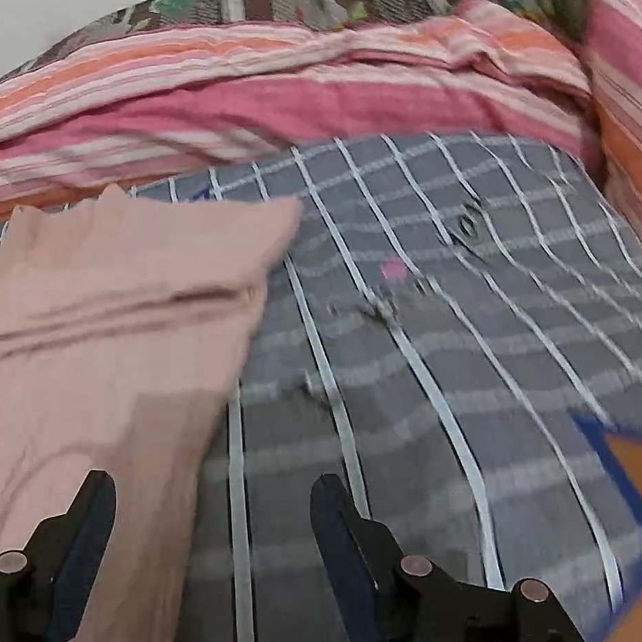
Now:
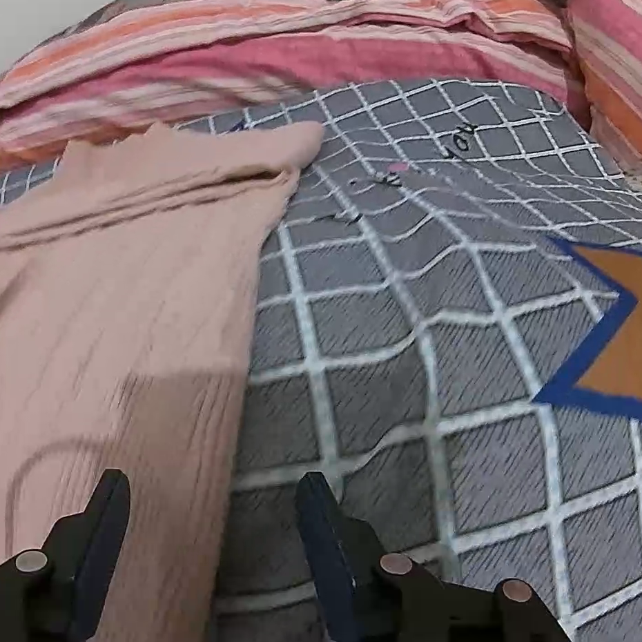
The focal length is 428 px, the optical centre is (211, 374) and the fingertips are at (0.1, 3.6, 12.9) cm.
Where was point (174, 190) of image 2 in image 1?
[114, 310]
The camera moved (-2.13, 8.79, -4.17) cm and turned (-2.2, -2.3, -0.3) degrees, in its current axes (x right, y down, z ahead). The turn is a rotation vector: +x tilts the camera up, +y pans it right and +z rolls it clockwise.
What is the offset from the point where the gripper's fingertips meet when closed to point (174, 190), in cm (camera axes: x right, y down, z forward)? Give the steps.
Match in image 1: (114, 310)
Lens distortion: too large to triangulate
Estimated depth ≈ 30.5 cm
Right of the camera ≈ -2.8 cm
Down from the camera ≈ -14.1 cm
Offset = (right, down, depth) − fingertips = (-2.8, -14.1, 30.5) − (0.1, 3.6, 12.9) = (-2.9, -17.7, 17.6) cm
Between the fingers? no
